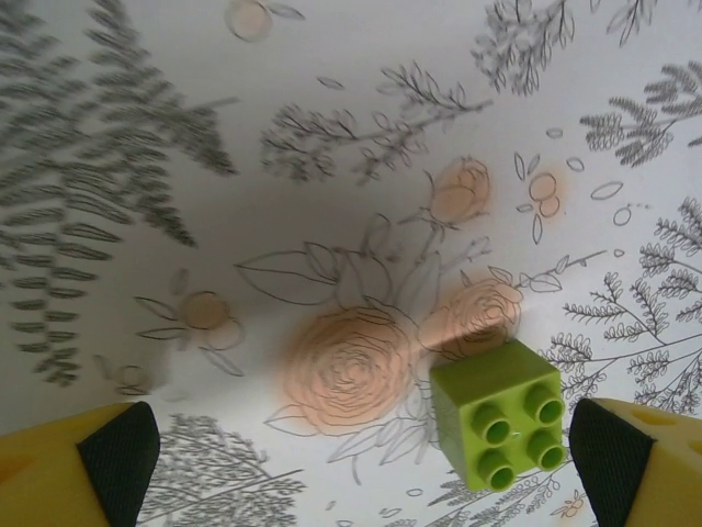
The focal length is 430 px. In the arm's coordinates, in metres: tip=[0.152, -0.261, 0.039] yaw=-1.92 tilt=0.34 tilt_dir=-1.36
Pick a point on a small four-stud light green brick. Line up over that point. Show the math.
Small four-stud light green brick: at (499, 423)
Spot straight below the gripper: (333, 362)
Error right in the image ~ 0.040 m
Error up in the image ~ -0.014 m
Image right, in the arm's axes = (cos(yaw), sin(yaw)) = (cos(-1.92), sin(-1.92)) = (-0.342, -0.940)
Image up, in the arm's axes = (-sin(yaw), cos(yaw)) = (0.940, -0.342)
Move = error right * image right + error up * image up = 0.040 * (-0.342, -0.940) + (-0.014) * (0.940, -0.342) = (-0.027, -0.033) m
New position = tip + move = (0.152, -0.261) + (-0.027, -0.033) = (0.125, -0.294) m
Distance to move = sqrt((-0.027)**2 + (-0.033)**2) = 0.043 m
Lined up already (within 0.02 m)? 0.043 >= 0.02, so no
